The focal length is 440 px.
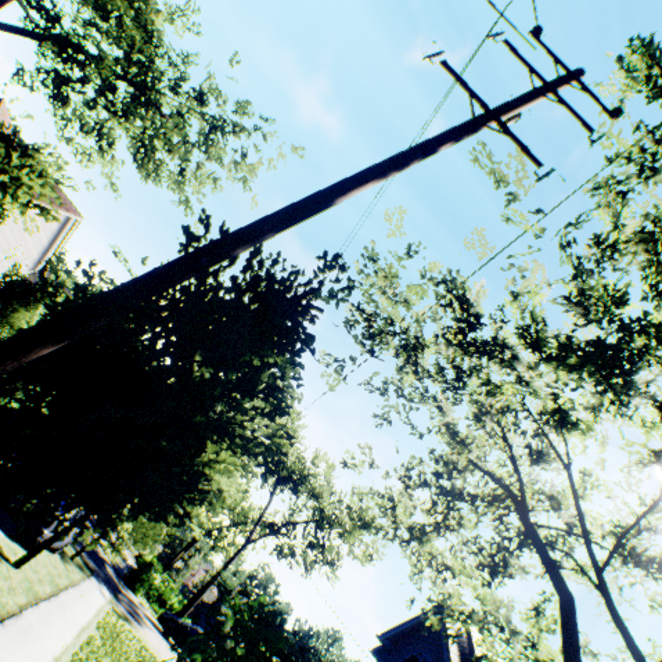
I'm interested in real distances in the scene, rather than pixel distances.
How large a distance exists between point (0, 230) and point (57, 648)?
114ft

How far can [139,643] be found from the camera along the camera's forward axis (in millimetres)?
17242

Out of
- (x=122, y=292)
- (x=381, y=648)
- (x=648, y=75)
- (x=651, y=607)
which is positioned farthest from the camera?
(x=381, y=648)

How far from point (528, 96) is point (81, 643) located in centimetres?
1534

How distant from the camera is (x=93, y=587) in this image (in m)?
16.7

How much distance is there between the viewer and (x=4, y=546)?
397 inches

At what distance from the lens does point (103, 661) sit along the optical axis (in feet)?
37.6

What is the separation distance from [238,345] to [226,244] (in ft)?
7.14

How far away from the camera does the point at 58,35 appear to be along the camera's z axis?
16284mm

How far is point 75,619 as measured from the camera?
451 inches

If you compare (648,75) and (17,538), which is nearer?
(648,75)

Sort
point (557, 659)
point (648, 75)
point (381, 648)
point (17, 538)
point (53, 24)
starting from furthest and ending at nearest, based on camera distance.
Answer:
point (381, 648), point (53, 24), point (17, 538), point (557, 659), point (648, 75)

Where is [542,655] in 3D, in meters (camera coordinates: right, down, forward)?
(4.28, 6.65, 8.86)

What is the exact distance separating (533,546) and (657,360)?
4.95 m

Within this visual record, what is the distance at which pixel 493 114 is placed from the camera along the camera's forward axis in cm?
643

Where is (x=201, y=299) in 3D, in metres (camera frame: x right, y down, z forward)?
(-1.74, -0.40, 5.84)

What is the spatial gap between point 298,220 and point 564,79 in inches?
236

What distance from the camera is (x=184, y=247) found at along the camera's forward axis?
583 centimetres

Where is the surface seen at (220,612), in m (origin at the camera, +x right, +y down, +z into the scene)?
(-1.31, 3.33, 4.98)

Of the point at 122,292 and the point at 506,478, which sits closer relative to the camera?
the point at 122,292

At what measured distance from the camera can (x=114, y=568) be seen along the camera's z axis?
90.2 ft

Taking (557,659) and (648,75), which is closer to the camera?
(648,75)

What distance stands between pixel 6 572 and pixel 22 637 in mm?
2000
